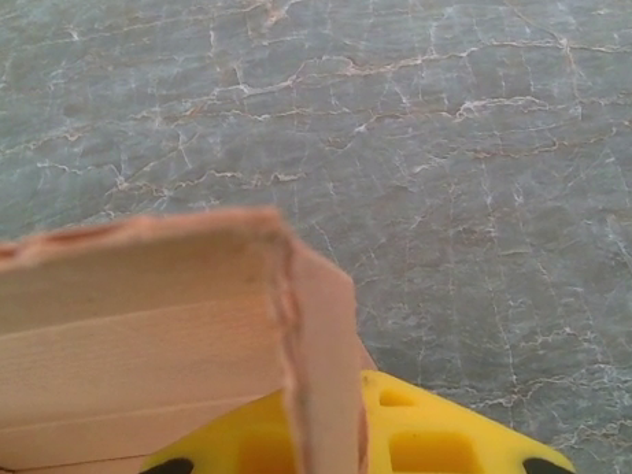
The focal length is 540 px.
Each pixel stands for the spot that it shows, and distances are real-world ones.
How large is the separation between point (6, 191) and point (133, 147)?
0.233 feet

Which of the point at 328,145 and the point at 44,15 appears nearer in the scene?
the point at 328,145

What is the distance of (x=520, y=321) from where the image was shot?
19.4 cm

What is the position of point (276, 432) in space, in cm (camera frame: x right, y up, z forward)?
(-0.5, -2.6, 7.4)

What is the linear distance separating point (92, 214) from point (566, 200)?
0.722ft

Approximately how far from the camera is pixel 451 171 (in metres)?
0.234

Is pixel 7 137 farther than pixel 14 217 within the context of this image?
Yes

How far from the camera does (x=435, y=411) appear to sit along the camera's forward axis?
7.7 cm

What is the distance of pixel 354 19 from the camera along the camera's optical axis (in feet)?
0.985

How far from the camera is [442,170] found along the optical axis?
0.235m

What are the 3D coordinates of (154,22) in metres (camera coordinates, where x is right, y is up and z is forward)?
(-0.104, 0.138, 0.342)

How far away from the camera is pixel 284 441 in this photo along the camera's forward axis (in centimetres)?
7.4

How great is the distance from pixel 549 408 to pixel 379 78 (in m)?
0.175

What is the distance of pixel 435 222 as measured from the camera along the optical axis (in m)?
0.223

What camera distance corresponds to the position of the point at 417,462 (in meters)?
0.074

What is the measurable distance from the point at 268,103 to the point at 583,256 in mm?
171

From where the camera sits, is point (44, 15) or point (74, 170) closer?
point (74, 170)

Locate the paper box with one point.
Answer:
[91, 326]
